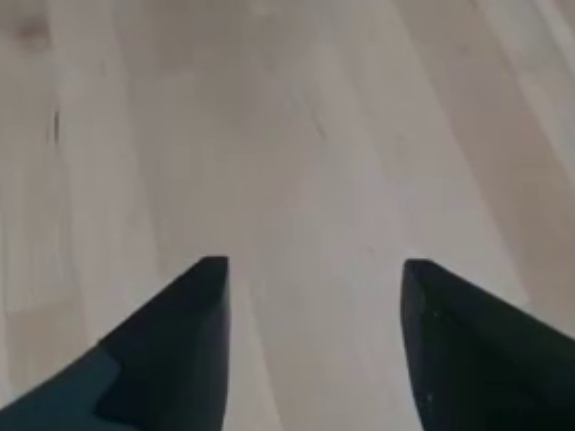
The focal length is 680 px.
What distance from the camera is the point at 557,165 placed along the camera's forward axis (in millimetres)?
396

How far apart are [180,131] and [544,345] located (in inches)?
14.69

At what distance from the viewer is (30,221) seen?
1.364ft

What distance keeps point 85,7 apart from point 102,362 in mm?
464

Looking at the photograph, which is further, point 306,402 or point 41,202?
point 41,202

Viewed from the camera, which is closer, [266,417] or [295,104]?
[266,417]

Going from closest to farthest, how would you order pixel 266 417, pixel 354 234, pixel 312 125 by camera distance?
pixel 266 417 < pixel 354 234 < pixel 312 125

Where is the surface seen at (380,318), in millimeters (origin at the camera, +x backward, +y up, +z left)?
(-369, -54, -48)

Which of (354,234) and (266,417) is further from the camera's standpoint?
(354,234)

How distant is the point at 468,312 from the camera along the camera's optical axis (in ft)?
0.288

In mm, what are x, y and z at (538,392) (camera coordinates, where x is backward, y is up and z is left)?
(-69, -17, -24)

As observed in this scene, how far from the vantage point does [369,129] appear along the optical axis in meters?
0.418

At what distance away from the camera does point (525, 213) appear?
385 millimetres

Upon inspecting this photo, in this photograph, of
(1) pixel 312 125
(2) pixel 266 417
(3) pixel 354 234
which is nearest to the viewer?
(2) pixel 266 417

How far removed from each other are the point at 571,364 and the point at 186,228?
34.0 cm

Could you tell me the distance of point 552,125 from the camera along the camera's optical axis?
1.333 ft

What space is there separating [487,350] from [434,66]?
1.234 feet

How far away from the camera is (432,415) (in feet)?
0.310

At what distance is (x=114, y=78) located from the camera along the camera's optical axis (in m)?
0.455

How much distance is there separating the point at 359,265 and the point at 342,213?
3.3 centimetres

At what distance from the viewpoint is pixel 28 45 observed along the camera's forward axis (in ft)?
1.563

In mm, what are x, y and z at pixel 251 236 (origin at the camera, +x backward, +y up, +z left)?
(-397, -12, 21)
